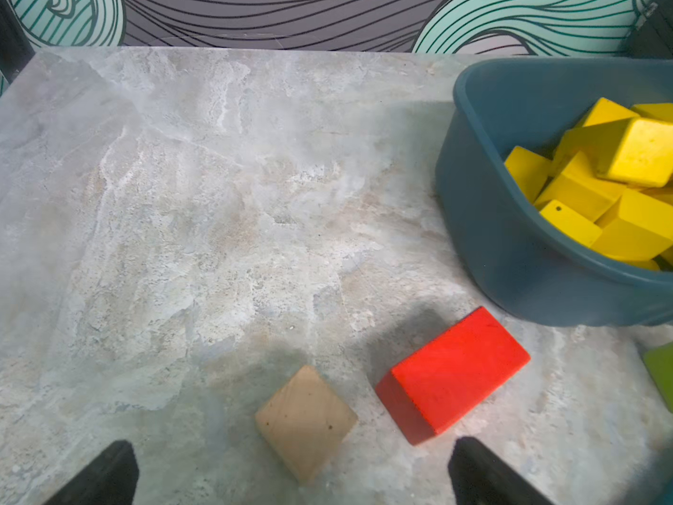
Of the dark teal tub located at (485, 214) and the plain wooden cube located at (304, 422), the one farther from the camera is the dark teal tub.
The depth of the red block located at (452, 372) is 12.9 centimetres.
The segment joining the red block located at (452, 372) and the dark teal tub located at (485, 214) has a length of 7.9 centimetres.
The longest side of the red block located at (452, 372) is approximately 6.1 centimetres.
